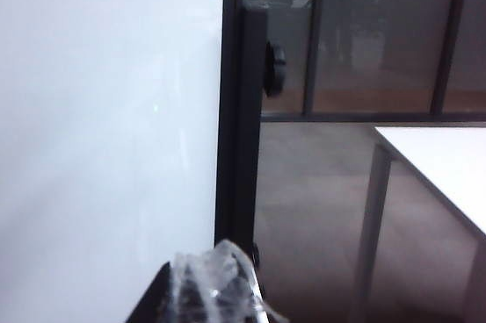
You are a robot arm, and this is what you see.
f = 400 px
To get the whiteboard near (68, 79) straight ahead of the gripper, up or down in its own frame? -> Down
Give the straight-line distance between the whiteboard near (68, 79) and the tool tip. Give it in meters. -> About 0.282 meters
